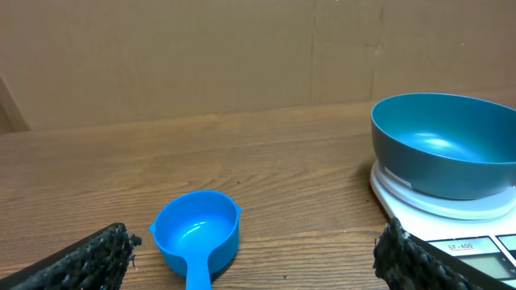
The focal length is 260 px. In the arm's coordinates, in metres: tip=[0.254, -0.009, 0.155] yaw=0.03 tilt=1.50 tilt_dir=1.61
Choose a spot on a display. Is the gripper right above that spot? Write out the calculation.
Display: at (486, 263)
Spot straight below the gripper: below the image
Offset right in the image: about 0.198 m
Offset up in the image: about 0.085 m
Image right, in the arm's axes = (cos(yaw), sin(yaw)) = (cos(0.03), sin(0.03)) = (1.000, 0.030)
Image up, in the arm's axes = (-sin(yaw), cos(yaw)) = (-0.030, 1.000)
Move = offset right * image right + offset up * image up = 0.198 * (1.000, 0.030) + 0.085 * (-0.030, 1.000) = (0.195, 0.091) m
Goal = tip + move = (0.254, -0.009) + (0.195, 0.091) = (0.449, 0.082) m
Distance to move = sqrt(0.195^2 + 0.091^2) = 0.215 m
Lined up (within 0.02 m)? 0.215 >= 0.02, so no
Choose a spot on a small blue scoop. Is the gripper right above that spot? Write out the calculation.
Small blue scoop: at (194, 228)
Spot straight below the gripper: below the image
Offset right in the image: about -0.085 m
Offset up in the image: about 0.150 m
Image right, in the arm's axes = (cos(yaw), sin(yaw)) = (cos(0.03), sin(0.03)) = (1.000, 0.030)
Image up, in the arm's axes = (-sin(yaw), cos(yaw)) = (-0.030, 1.000)
Move = offset right * image right + offset up * image up = -0.085 * (1.000, 0.030) + 0.150 * (-0.030, 1.000) = (-0.090, 0.147) m
Goal = tip + move = (0.254, -0.009) + (-0.090, 0.147) = (0.164, 0.138) m
Distance to move = sqrt((-0.090)^2 + 0.147^2) = 0.172 m
Lined up (within 0.02 m)? 0.172 >= 0.02, so no
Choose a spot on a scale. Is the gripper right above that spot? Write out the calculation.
Scale: at (466, 226)
Spot straight below the gripper: below the image
Offset right in the image: about 0.204 m
Offset up in the image: about 0.122 m
Image right, in the arm's axes = (cos(yaw), sin(yaw)) = (cos(0.03), sin(0.03)) = (1.000, 0.030)
Image up, in the arm's axes = (-sin(yaw), cos(yaw)) = (-0.030, 1.000)
Move = offset right * image right + offset up * image up = 0.204 * (1.000, 0.030) + 0.122 * (-0.030, 1.000) = (0.200, 0.128) m
Goal = tip + move = (0.254, -0.009) + (0.200, 0.128) = (0.454, 0.119) m
Distance to move = sqrt(0.200^2 + 0.128^2) = 0.237 m
Lined up (within 0.02 m)? 0.237 >= 0.02, so no
